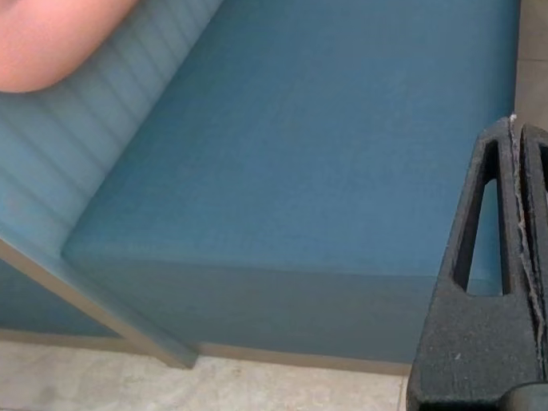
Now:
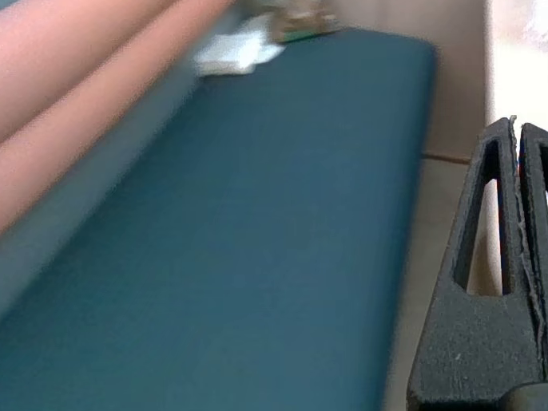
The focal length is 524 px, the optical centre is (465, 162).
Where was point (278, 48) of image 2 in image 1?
out of view
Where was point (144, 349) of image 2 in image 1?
[259, 164]
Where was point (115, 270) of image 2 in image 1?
[221, 97]
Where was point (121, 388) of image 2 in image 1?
[243, 197]
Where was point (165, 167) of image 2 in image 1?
[254, 3]
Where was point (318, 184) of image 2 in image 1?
[412, 0]
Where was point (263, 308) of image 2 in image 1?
[370, 120]
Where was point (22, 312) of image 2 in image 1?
[145, 138]
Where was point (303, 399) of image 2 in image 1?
[423, 201]
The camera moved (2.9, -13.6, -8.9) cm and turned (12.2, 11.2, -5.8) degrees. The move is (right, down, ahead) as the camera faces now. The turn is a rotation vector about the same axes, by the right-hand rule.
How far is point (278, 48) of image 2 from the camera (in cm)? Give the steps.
Match in image 1: out of view, so can't triangulate
Depth by eye ≈ 127.9 cm
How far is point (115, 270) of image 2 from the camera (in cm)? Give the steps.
Match in image 1: (221, 97)
Lens distortion: small
Corrected for the turn = (221, 97) rotated by (-12.2, -11.2, 5.8) degrees = (88, 175)
Parallax in y = 175 - 270 = -95 px
Pixels from centre = 175 - 162 = 13 px
Depth = (focal length · move down - pixels from centre · move ahead) / parallax = (524 · (-13.6) - 13 · (-8.9)) / (-95) = (-7126.4 - (-115.7)) / (-95) = -7010.7 / (-95) = 73.8 cm
